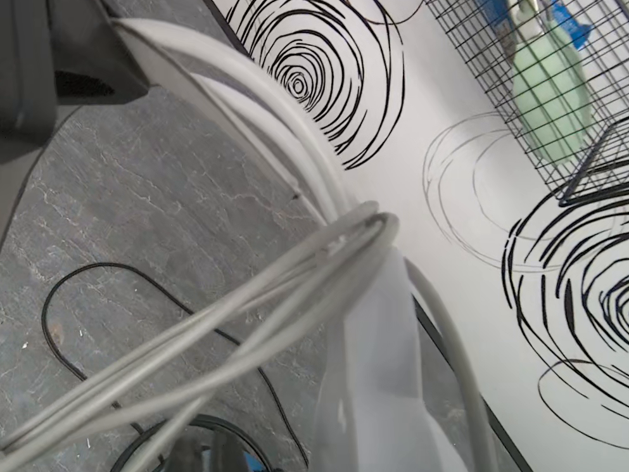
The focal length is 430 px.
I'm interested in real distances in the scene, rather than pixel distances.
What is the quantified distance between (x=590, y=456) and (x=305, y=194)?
731mm

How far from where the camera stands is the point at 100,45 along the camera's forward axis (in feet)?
0.344

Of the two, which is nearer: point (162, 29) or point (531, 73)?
point (162, 29)

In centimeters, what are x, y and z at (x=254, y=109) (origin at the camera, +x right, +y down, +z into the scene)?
(-1.9, -3.6, 12.7)

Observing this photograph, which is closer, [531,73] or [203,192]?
[531,73]

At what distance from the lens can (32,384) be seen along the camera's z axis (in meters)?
0.351

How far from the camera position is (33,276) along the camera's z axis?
374mm

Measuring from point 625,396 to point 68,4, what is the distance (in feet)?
2.391

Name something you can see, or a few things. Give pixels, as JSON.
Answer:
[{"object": "white cable", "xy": [204, 324]}]

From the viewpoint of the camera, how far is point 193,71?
128 mm

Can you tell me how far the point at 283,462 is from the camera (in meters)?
0.493

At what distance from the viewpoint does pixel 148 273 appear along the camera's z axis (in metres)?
0.453

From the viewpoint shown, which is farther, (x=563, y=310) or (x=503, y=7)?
(x=563, y=310)

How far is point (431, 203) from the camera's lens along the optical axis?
0.658 m

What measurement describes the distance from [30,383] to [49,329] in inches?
1.92

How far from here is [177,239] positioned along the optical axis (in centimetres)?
48.7

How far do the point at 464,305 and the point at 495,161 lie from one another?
0.212 m

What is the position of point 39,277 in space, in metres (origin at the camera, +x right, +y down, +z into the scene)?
(-0.276, 0.041, 0.377)
